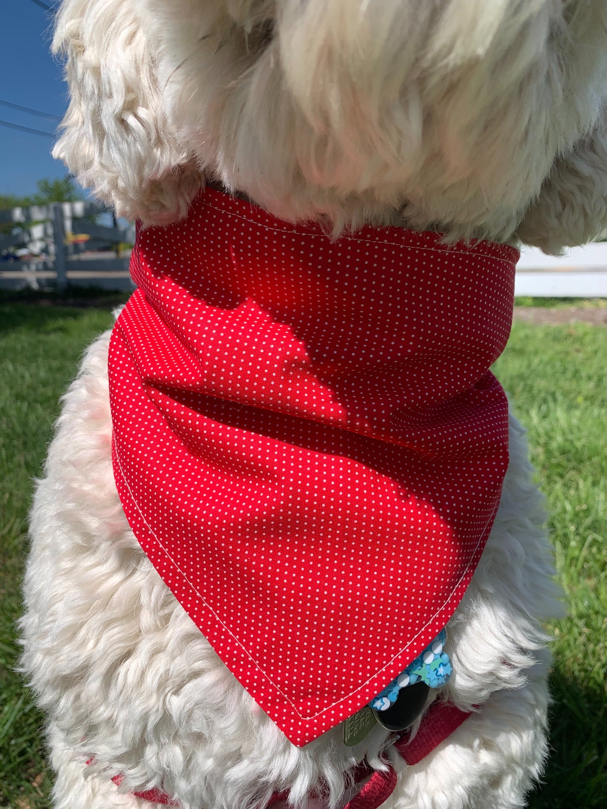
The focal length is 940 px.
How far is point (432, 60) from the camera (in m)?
0.311
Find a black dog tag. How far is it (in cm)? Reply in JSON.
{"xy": [403, 708], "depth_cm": 42.4}
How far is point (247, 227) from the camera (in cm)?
39.0
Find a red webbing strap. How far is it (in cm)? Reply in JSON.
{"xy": [431, 731], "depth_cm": 44.0}
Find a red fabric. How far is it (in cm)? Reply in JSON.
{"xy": [311, 440], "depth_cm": 41.3}
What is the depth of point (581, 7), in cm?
32.5
